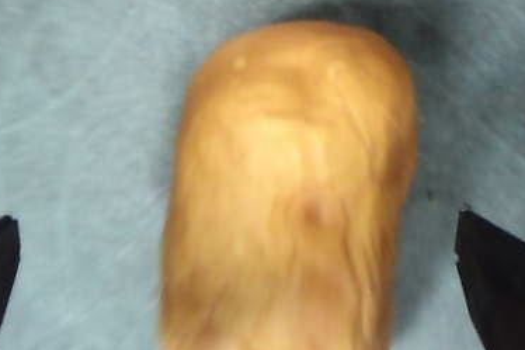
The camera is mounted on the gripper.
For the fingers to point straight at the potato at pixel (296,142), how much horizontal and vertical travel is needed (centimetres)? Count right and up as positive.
[0.9, 2.2]
